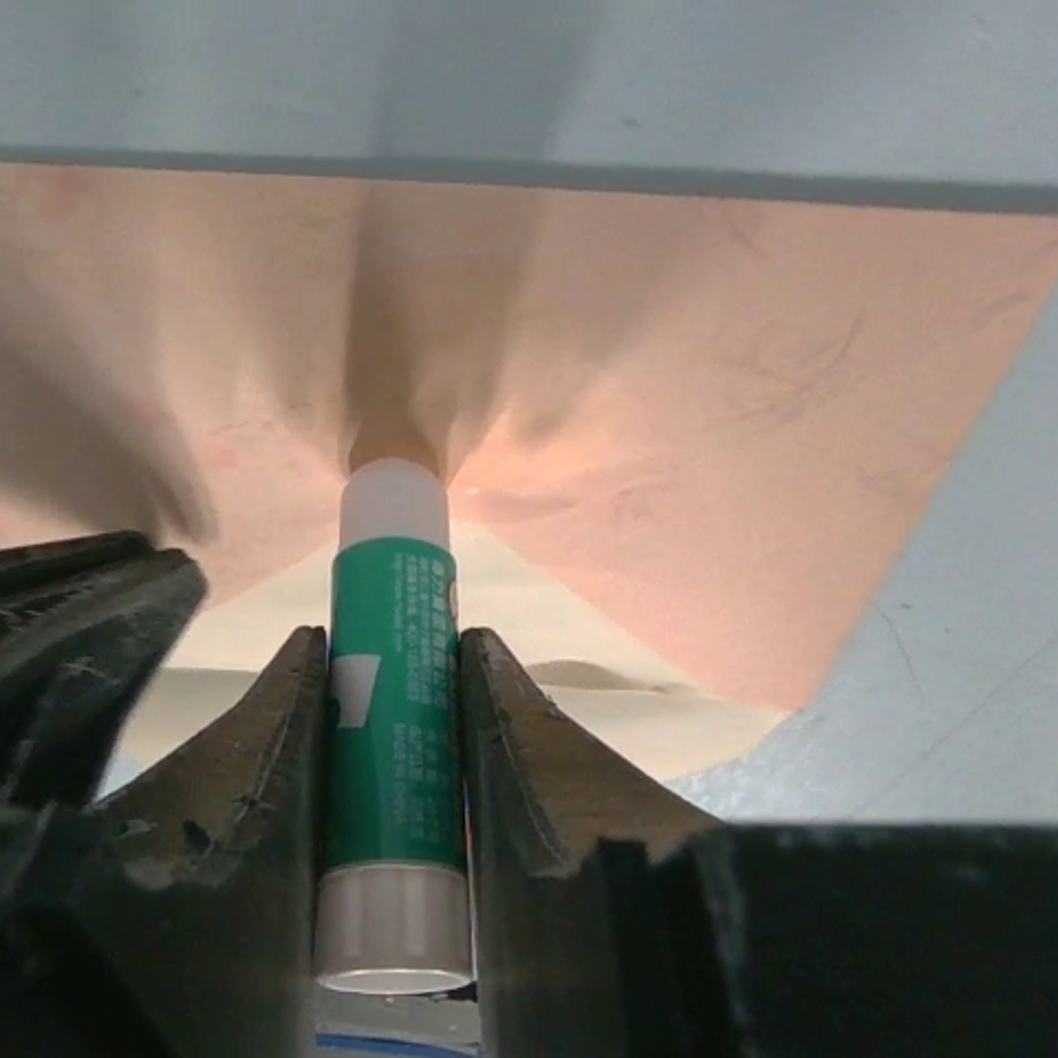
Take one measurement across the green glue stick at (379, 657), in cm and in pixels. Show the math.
True size ~ 7.6 cm
Edge pixels: (370, 462), (395, 993)
Size in the image = sqrt((395 - 370)**2 + (993 - 462)**2) = 532 px
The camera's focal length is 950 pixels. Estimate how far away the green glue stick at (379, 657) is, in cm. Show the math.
Depth = focal length * true size / size in the image = 950 * 7.6 / 532 = 13.6 cm
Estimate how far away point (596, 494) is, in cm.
15.9
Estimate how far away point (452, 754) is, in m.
0.131
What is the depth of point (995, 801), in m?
0.230
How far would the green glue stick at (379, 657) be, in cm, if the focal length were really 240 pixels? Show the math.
Depth = focal length * true size / size in the image = 240 * 7.6 / 532 = 3.4 cm
